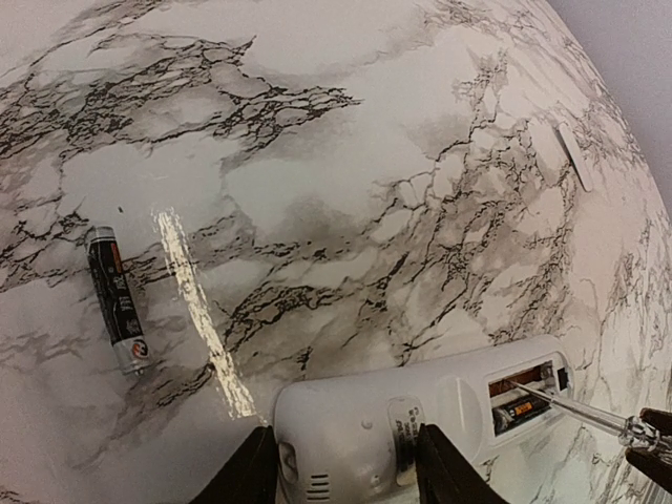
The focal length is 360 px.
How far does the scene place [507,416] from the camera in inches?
4.57

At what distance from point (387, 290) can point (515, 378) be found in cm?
6.4

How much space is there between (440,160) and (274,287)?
10.4 centimetres

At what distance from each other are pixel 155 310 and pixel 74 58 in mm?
109

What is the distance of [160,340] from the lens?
0.306ft

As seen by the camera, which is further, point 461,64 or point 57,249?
point 461,64

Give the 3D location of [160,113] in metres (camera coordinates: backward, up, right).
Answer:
(-0.110, 0.053, -0.067)

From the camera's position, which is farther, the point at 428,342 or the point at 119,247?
the point at 428,342

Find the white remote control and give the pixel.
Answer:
(420,421)

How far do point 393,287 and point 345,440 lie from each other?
0.062 m

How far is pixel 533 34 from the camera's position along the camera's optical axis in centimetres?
31.3

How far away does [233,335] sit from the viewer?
0.339ft

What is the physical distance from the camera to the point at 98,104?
0.328 feet

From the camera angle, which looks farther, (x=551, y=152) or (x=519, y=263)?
(x=551, y=152)

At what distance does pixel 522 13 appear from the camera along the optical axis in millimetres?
324

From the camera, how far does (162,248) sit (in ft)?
0.329

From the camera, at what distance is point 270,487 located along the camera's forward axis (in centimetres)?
8.3

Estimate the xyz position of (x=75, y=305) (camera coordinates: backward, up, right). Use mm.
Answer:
(-84, -13, -79)
